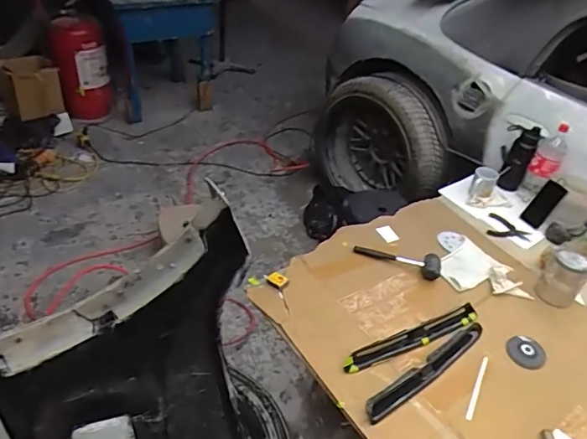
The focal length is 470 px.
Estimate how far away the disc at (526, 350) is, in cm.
116.3
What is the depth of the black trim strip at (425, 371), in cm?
109.3
